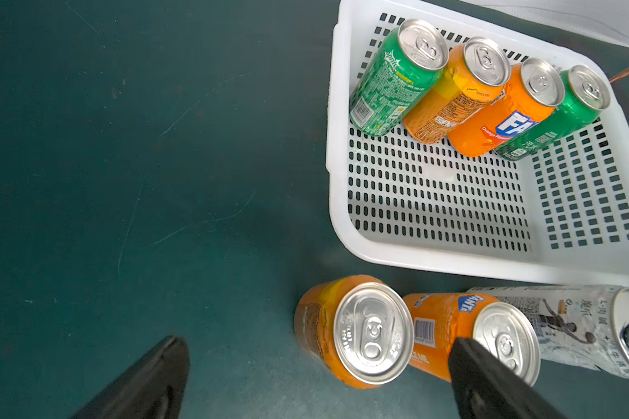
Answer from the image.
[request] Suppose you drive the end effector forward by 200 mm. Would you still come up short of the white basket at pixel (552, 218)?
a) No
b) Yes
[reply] b
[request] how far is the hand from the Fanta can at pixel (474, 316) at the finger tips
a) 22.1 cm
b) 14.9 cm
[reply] b
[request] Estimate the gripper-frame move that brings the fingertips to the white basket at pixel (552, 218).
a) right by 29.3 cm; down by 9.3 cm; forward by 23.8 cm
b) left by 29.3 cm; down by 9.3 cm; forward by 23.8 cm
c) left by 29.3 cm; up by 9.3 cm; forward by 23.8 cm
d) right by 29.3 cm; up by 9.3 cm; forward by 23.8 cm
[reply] a
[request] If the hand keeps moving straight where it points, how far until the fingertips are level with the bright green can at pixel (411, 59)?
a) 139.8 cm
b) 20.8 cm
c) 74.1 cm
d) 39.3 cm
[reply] b
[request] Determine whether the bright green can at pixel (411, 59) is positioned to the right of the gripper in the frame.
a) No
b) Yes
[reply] b
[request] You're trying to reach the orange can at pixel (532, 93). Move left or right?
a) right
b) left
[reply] a
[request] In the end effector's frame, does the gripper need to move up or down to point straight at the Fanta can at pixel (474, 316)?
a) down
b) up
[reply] a
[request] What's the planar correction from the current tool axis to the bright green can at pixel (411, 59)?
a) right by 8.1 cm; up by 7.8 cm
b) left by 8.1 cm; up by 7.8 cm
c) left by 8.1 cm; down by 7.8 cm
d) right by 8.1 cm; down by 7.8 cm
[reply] a
